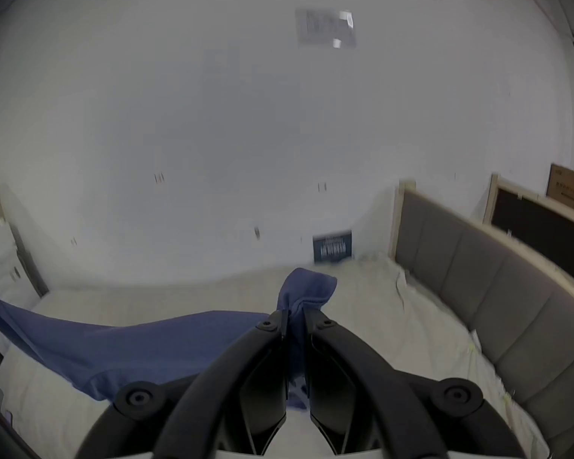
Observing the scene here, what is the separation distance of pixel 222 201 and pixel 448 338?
33.62 inches

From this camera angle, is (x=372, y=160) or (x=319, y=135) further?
(x=372, y=160)

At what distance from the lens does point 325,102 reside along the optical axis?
2.152 ft

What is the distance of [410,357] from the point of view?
0.423 meters

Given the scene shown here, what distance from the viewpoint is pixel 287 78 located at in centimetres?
60.7

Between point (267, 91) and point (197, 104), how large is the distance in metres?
0.243

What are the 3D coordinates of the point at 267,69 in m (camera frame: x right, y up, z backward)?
(-0.073, 0.535, -0.584)

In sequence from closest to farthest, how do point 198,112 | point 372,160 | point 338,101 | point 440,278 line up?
point 440,278 < point 198,112 < point 338,101 < point 372,160

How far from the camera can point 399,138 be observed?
0.736 m

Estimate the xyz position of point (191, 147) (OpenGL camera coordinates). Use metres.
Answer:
(-0.336, 0.281, -0.665)

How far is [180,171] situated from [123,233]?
398 millimetres

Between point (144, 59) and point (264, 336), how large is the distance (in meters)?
0.919

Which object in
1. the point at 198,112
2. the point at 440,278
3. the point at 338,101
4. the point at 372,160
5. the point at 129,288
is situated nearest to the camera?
the point at 440,278

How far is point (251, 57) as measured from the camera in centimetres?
55.8

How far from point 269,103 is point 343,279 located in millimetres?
683

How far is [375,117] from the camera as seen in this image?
693mm

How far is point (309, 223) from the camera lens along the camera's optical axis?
84.5 centimetres

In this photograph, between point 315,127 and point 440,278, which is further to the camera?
point 315,127

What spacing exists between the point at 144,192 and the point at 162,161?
0.485ft

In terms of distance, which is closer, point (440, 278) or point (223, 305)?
point (440, 278)

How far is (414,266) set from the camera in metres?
0.691

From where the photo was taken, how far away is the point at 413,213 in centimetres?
68.4

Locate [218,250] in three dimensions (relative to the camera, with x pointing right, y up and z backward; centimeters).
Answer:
(-27.7, -8.5, -84.1)
